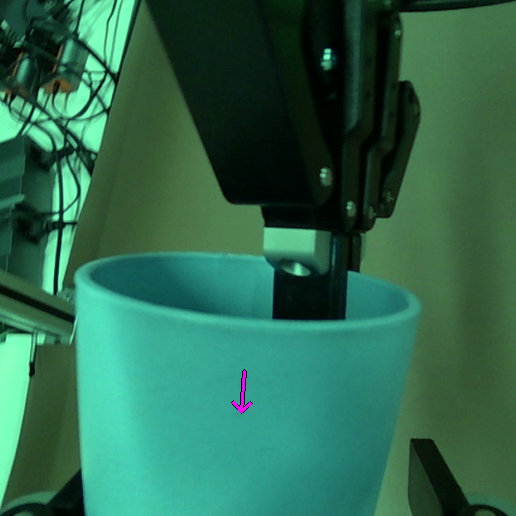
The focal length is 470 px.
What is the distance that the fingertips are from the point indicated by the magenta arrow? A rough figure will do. 74 mm.
